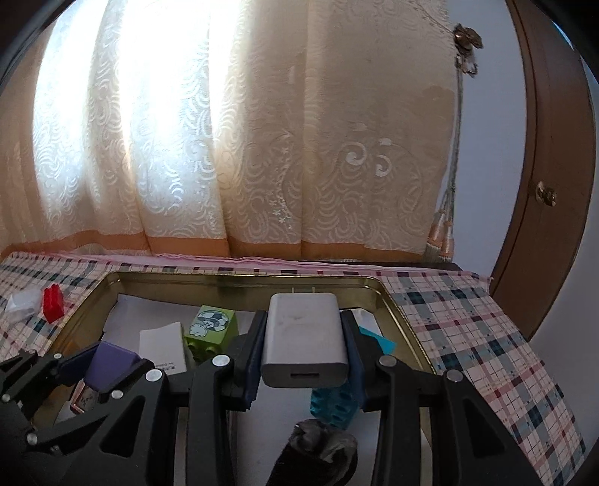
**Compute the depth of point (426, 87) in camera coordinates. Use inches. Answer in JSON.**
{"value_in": 8.0}

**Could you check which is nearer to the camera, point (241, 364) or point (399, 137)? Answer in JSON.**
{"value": "point (241, 364)"}

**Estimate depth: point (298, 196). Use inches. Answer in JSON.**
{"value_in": 11.3}

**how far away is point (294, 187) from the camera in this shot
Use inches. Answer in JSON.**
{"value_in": 11.0}

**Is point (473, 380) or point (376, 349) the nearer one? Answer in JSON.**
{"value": "point (376, 349)"}

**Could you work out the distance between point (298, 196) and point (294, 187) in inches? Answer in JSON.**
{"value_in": 0.5}

